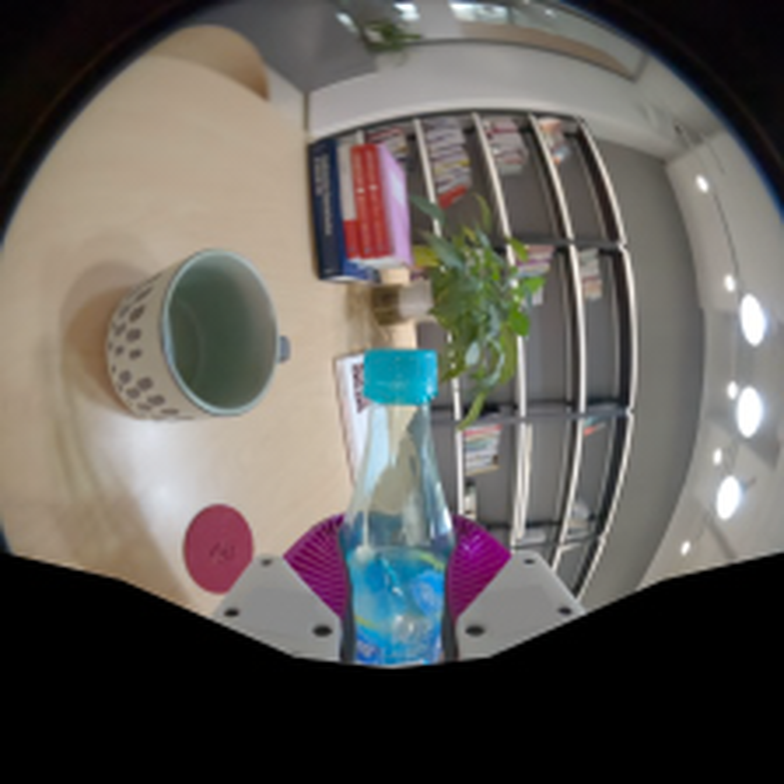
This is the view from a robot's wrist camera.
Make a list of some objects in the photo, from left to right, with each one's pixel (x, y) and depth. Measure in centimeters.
1. spotted ceramic mug: [201, 337]; 21.2 cm
2. round red coaster: [218, 551]; 21.2 cm
3. dark blue book: [327, 208]; 39.4 cm
4. red book: [358, 173]; 38.3 cm
5. red book: [376, 211]; 39.8 cm
6. pink book: [393, 180]; 42.5 cm
7. red book: [453, 194]; 169.2 cm
8. gray bookshelf: [568, 411]; 182.1 cm

